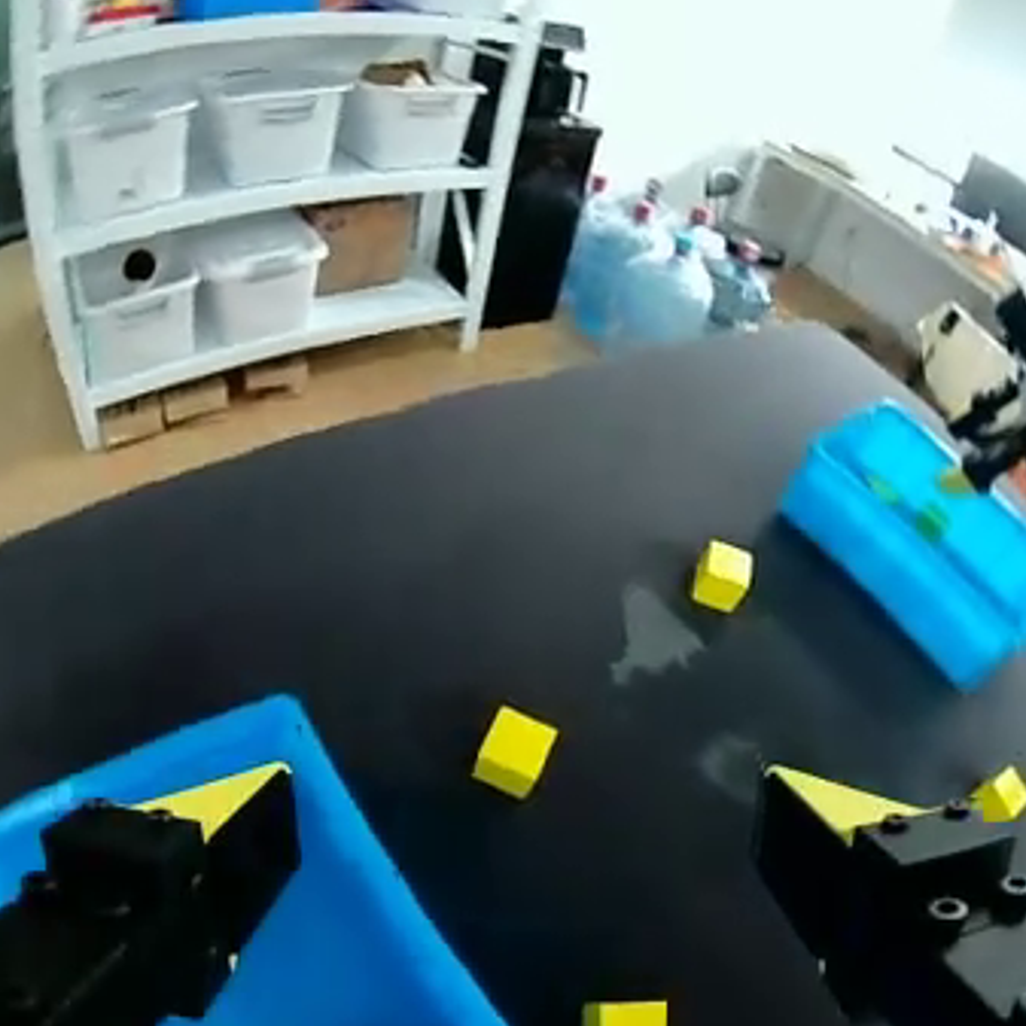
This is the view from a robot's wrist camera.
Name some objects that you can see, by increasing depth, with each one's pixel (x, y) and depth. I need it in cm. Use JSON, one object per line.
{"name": "yellow cube", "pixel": [513, 756], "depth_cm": 29.3}
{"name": "yellow cube", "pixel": [723, 570], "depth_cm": 39.9}
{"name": "white plastic storage box", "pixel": [126, 147], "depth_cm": 88.5}
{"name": "white plastic storage box", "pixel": [266, 126], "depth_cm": 104.1}
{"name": "white metal shelf", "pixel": [208, 199], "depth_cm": 105.9}
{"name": "white plastic storage box", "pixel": [135, 302], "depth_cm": 113.1}
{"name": "white plastic storage box", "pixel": [391, 126], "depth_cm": 120.5}
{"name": "white plastic storage box", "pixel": [257, 275], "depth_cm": 127.4}
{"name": "cardboard box", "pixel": [369, 242], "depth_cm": 152.4}
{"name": "white metal shelf", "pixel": [421, 299], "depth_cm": 166.0}

